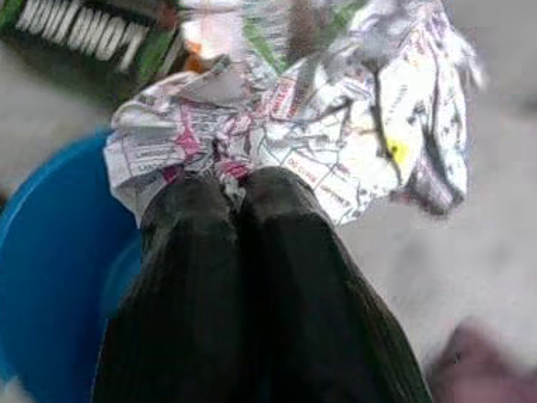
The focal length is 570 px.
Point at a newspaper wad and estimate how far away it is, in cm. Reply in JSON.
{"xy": [342, 70], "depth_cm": 12.7}
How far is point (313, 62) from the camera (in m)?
0.13
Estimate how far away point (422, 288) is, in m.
0.62
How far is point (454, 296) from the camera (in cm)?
61.4
